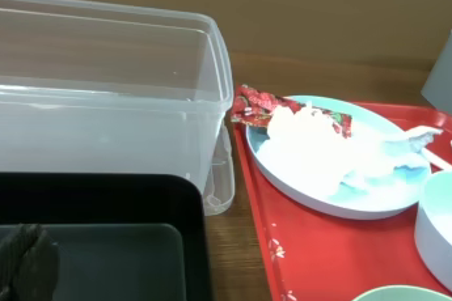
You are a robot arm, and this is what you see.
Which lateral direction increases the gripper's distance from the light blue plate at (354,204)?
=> Left
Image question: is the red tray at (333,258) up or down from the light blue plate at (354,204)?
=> Down
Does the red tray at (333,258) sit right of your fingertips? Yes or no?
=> Yes
